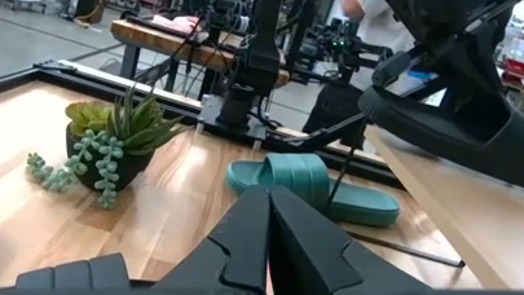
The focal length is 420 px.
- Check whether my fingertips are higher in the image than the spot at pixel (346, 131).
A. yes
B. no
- B.
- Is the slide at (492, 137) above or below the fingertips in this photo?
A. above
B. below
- A.
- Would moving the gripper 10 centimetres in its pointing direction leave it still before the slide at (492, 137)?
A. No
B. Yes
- B.
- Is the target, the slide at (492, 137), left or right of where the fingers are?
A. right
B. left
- A.
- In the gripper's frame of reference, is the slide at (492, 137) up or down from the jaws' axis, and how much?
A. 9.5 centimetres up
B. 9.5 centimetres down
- B.
